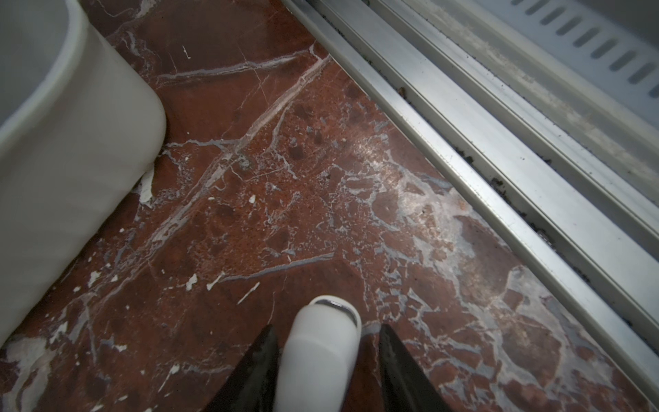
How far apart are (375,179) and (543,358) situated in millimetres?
106

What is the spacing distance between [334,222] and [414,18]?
145mm

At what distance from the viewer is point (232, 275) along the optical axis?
0.130 meters

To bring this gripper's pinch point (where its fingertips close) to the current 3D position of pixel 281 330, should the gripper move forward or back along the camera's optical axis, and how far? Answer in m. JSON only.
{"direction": "forward", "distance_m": 0.024}

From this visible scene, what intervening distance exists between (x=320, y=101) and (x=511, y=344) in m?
0.158

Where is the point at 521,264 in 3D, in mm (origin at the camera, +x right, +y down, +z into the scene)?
(93, 27, 111)

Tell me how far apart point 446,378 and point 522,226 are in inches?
3.04

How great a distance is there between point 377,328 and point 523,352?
0.207 ft

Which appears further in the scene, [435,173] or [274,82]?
[274,82]

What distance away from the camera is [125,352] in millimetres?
127

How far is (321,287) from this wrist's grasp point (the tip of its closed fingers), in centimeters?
2.9

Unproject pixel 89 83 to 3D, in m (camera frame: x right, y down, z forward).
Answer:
(-0.111, -0.052, 0.107)

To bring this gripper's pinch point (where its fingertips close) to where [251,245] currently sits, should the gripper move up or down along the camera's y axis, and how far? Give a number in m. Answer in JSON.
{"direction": "up", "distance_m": 0.029}

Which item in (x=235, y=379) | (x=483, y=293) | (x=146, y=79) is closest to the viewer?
(x=235, y=379)

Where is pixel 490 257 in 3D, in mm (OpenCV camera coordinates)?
(79, 24, 113)

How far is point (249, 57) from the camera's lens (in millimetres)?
174

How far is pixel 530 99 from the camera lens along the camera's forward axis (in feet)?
0.432

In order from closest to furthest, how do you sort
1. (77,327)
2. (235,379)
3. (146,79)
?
1. (235,379)
2. (77,327)
3. (146,79)

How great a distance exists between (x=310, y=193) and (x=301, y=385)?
0.088 m

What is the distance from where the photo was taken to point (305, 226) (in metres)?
0.131

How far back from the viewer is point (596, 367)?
9.6 cm

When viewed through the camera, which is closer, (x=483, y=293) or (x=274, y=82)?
(x=483, y=293)

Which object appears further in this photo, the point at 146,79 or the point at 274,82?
the point at 146,79

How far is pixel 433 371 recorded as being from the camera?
104 mm

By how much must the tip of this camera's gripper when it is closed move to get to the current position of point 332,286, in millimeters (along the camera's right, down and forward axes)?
(3, -11, 26)

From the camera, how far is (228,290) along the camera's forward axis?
0.128 meters

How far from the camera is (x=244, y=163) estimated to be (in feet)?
0.489
